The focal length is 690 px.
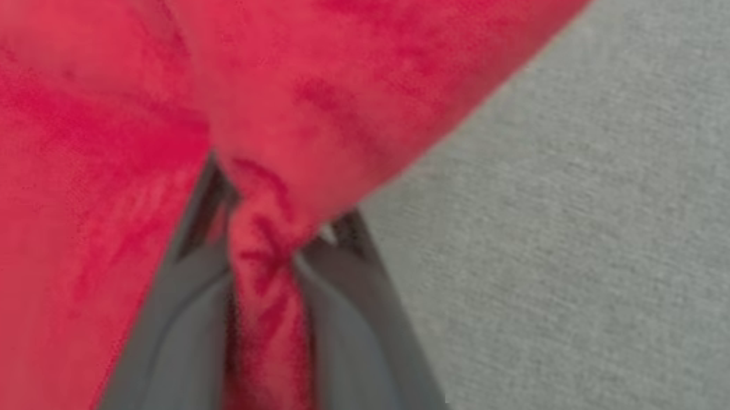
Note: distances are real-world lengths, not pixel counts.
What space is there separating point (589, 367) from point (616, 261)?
0.035m

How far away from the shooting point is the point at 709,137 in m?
0.254

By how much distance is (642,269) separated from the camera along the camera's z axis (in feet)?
0.776

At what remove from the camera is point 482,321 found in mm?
220

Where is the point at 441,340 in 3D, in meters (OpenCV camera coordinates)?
(0.022, 0.040, 0.216)

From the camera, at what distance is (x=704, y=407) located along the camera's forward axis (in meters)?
0.232

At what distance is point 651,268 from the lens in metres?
0.237

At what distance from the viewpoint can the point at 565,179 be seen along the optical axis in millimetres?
237

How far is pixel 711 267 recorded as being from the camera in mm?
243

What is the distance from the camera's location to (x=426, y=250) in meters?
0.221

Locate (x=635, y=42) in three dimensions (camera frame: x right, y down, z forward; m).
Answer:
(0.097, -0.060, 0.257)

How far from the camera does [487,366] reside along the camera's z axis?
21.8cm

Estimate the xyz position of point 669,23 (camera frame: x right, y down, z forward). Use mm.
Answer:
(111, -68, 263)
